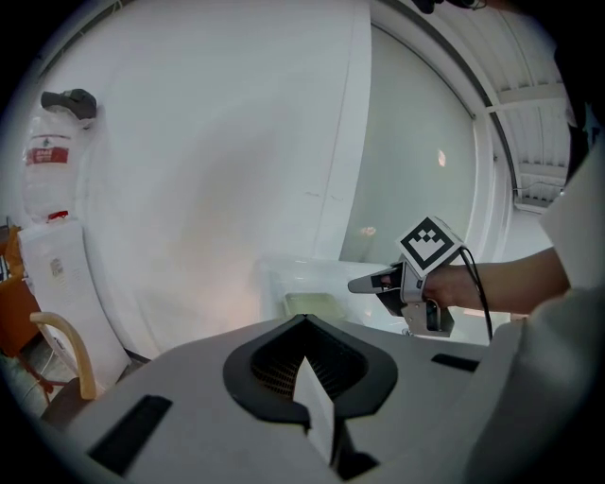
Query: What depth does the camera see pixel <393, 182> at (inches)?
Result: 23.6 inches
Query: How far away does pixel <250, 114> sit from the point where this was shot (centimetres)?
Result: 30.1 centimetres
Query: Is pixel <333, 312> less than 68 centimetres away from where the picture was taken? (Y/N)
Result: Y
